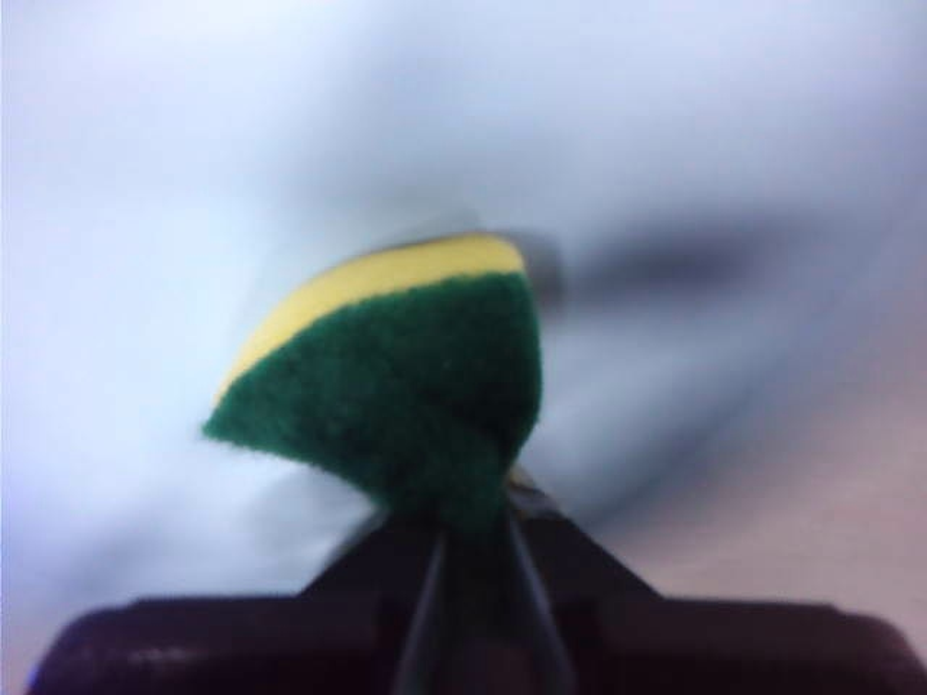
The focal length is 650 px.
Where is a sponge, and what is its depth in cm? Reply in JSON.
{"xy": [391, 375], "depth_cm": 12.6}
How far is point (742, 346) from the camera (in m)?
0.168
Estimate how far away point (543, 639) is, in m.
0.078
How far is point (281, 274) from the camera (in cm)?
13.5
